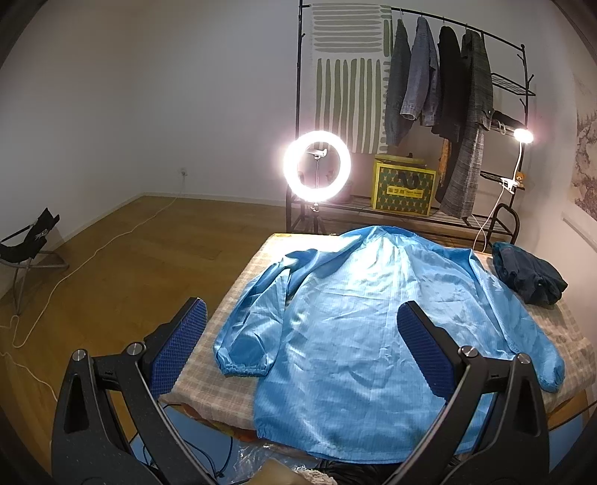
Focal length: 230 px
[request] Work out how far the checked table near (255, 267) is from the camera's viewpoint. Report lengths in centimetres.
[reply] 67.4 cm
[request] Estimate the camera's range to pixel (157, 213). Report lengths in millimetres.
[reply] 1770 mm
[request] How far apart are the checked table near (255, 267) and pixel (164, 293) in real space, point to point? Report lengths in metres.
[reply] 0.642 m
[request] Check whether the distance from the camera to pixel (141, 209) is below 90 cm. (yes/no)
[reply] no
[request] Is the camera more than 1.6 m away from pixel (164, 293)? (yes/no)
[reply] no
